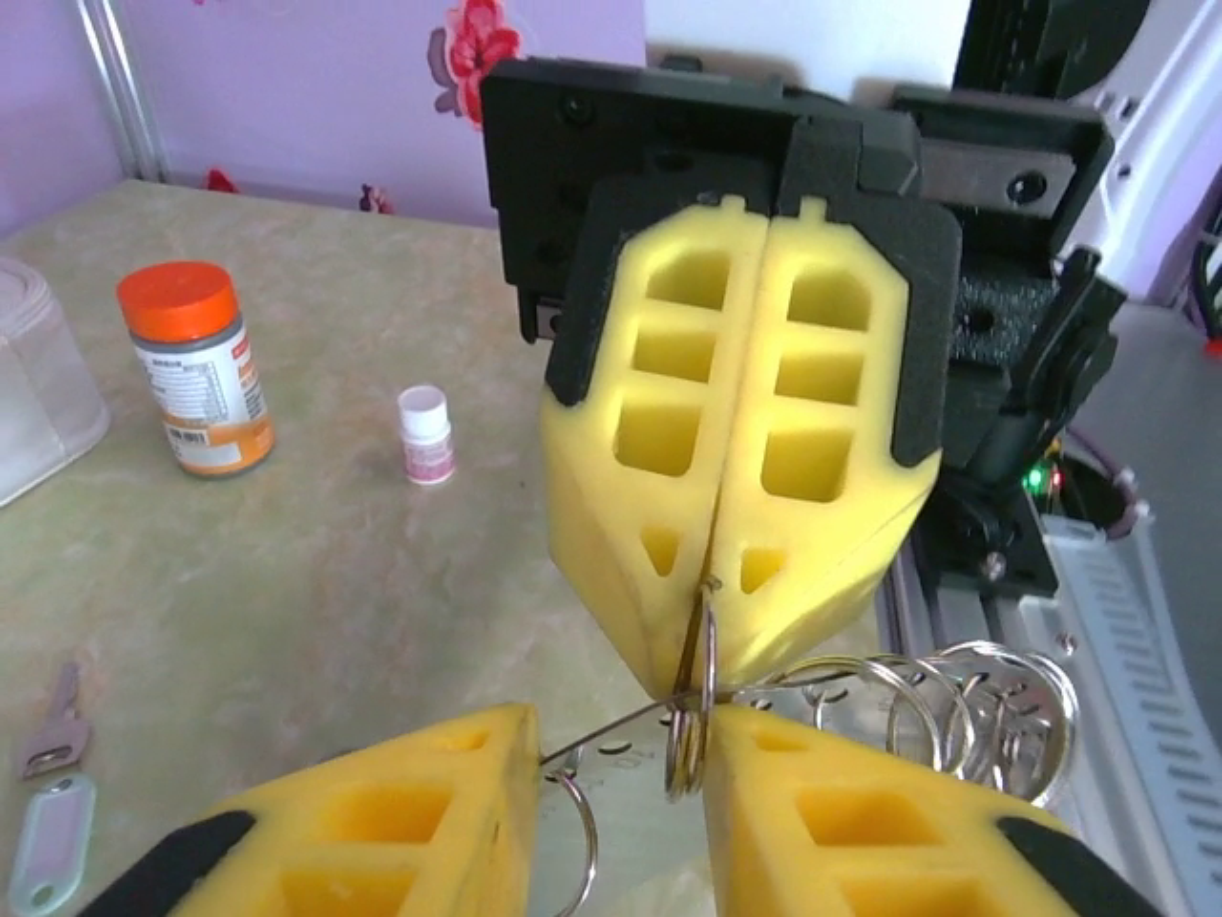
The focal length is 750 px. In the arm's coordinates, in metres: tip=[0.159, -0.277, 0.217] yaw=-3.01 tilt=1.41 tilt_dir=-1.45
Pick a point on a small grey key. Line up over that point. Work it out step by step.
Small grey key: pixel (58, 746)
Going straight down, the gripper lands at: (619, 692)
Offset right in the image ≈ -0.213 m
Offset up in the image ≈ 0.098 m, after correcting for the viewing angle (in raw pixels, the point is below the landing spot)
Image right, in the arm's axes = (cos(yaw), sin(yaw)) = (cos(-3.01), sin(-3.01)) = (-0.991, -0.131)
Image up, in the arm's axes = (-sin(yaw), cos(yaw)) = (0.131, -0.991)
Move = offset right × image right + offset up × image up = -0.213 × (-0.991, -0.131) + 0.098 × (0.131, -0.991) = (0.224, -0.069) m
Goal = tip + move = (0.159, -0.277) + (0.224, -0.069) = (0.383, -0.346) m
Distance to move = √(0.224² + (-0.069)²) = 0.234 m
Lined up to begin with (within 0.02 m)? 0.234 ≥ 0.02, so no
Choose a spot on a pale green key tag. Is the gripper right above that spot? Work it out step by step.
Pale green key tag: pixel (52, 845)
Going straight down, the gripper lands at: (619, 692)
Offset right in the image ≈ -0.194 m
Offset up in the image ≈ 0.061 m, after correcting for the viewing angle (in raw pixels, the point is below the landing spot)
Image right, in the arm's axes = (cos(yaw), sin(yaw)) = (cos(-3.01), sin(-3.01)) = (-0.991, -0.131)
Image up, in the arm's axes = (-sin(yaw), cos(yaw)) = (0.131, -0.991)
Move = offset right × image right + offset up × image up = -0.194 × (-0.991, -0.131) + 0.061 × (0.131, -0.991) = (0.200, -0.035) m
Goal = tip + move = (0.159, -0.277) + (0.200, -0.035) = (0.359, -0.312) m
Distance to move = √(0.200² + (-0.035)²) = 0.203 m
Lined up (within 0.02 m)? 0.203 ≥ 0.02, so no
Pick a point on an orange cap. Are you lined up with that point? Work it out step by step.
Orange cap: pixel (176, 300)
Going straight down, the gripper lands at: (619, 692)
Offset right in the image ≈ -0.213 m
Offset up in the image ≈ 0.267 m
Image right, in the arm's axes = (cos(yaw), sin(yaw)) = (cos(-3.01), sin(-3.01)) = (-0.991, -0.131)
Image up, in the arm's axes = (-sin(yaw), cos(yaw)) = (0.131, -0.991)
Move = offset right × image right + offset up × image up = -0.213 × (-0.991, -0.131) + 0.267 × (0.131, -0.991) = (0.246, -0.237) m
Goal = tip + move = (0.159, -0.277) + (0.246, -0.237) = (0.405, -0.514) m
Distance to move = √(0.246² + (-0.237)²) = 0.342 m
Lined up (within 0.02 m)? 0.342 ≥ 0.02, so no
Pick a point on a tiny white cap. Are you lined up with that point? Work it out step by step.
Tiny white cap: pixel (422, 405)
Going straight down, the gripper lands at: (619, 692)
Offset right in the image ≈ -0.102 m
Offset up in the image ≈ 0.276 m
Image right, in the arm's axes = (cos(yaw), sin(yaw)) = (cos(-3.01), sin(-3.01)) = (-0.991, -0.131)
Image up, in the arm's axes = (-sin(yaw), cos(yaw)) = (0.131, -0.991)
Move = offset right × image right + offset up × image up = -0.102 × (-0.991, -0.131) + 0.276 × (0.131, -0.991) = (0.137, -0.260) m
Goal = tip + move = (0.159, -0.277) + (0.137, -0.260) = (0.296, -0.537) m
Distance to move = √(0.137² + (-0.260)²) = 0.294 m
Lined up (within 0.02 m)? 0.294 ≥ 0.02, so no
